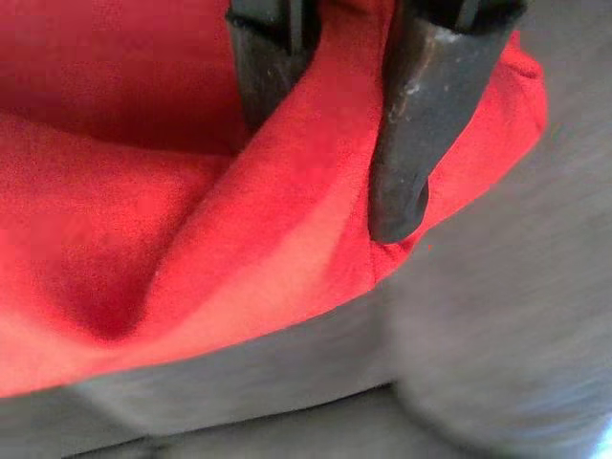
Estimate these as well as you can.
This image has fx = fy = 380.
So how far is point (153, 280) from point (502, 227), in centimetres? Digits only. 26.5
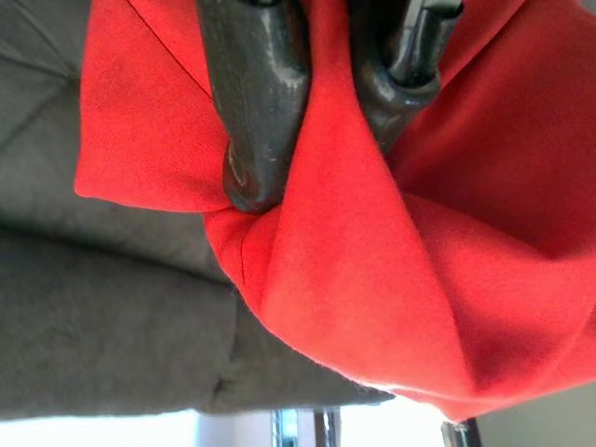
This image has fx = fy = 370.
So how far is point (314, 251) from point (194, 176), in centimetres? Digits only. 5.4
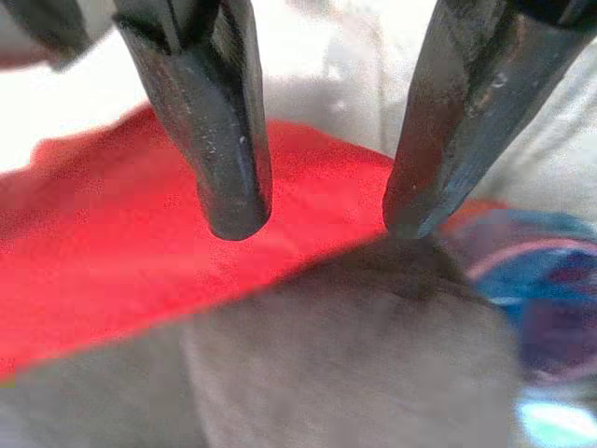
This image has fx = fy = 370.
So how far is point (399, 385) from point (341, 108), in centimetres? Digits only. 56.1
